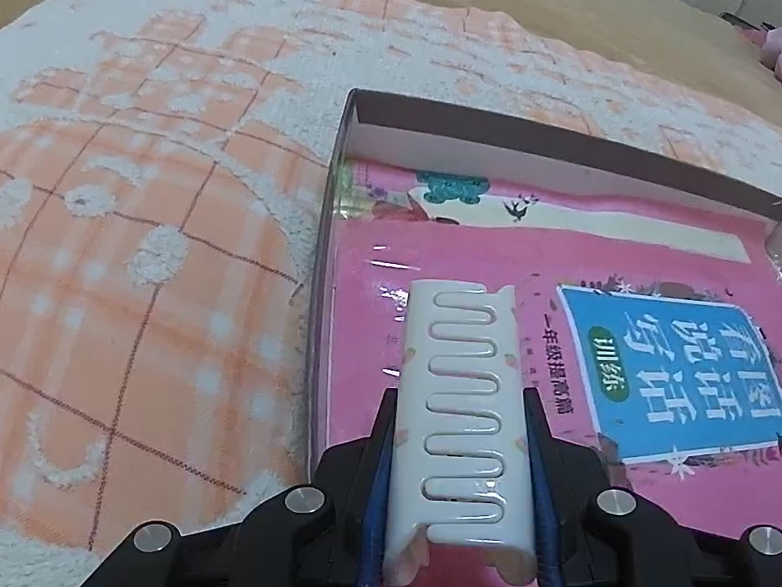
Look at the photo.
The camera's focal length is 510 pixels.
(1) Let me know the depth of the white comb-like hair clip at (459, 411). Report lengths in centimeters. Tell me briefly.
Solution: About 10.0 centimetres from the camera.
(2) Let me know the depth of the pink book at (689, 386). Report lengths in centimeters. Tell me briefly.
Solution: About 19.9 centimetres from the camera.
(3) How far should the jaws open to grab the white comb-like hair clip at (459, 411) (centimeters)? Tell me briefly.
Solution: About 2.5 centimetres, judging by the image.
